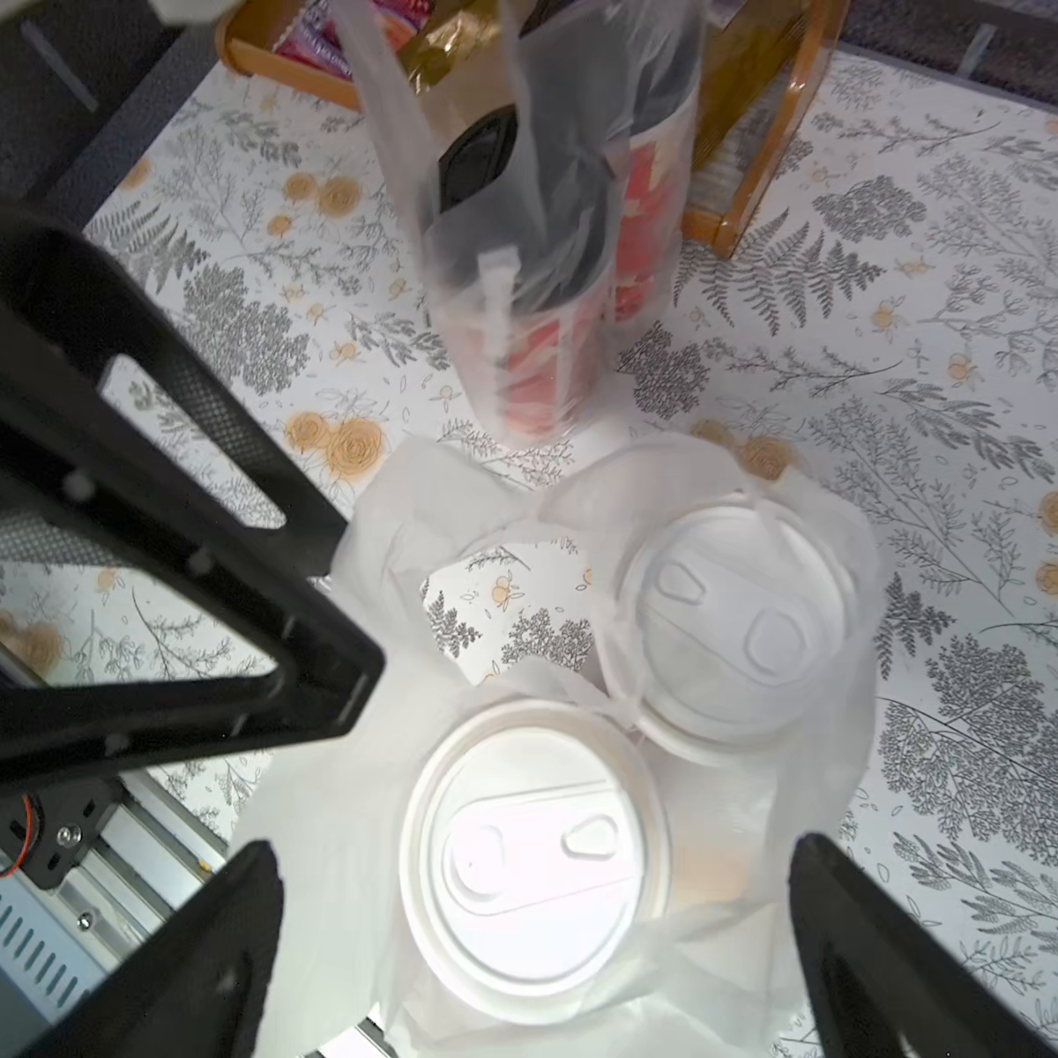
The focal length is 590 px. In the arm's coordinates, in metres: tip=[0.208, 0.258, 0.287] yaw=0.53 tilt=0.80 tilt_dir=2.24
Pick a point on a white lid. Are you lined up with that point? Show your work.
White lid: at (535, 831)
Going straight down, the gripper lands at: (573, 811)
Error right in the image: about -0.012 m
Error up in the image: about -0.005 m
Image right, in the arm's axes = (cos(yaw), sin(yaw)) = (cos(0.53), sin(0.53)) = (0.863, 0.506)
Image up, in the arm's axes = (-sin(yaw), cos(yaw)) = (-0.506, 0.863)
Move = error right * image right + error up * image up = -0.012 * (0.863, 0.506) + (-0.005) * (-0.506, 0.863) = (-0.008, -0.010) m
Target = tip + move = (0.208, 0.258) + (-0.008, -0.010) = (0.200, 0.248) m
Distance to move = sqrt((-0.008)^2 + (-0.010)^2) = 0.013 m
Lined up (within 0.02 m)? 0.013 < 0.02, so yes
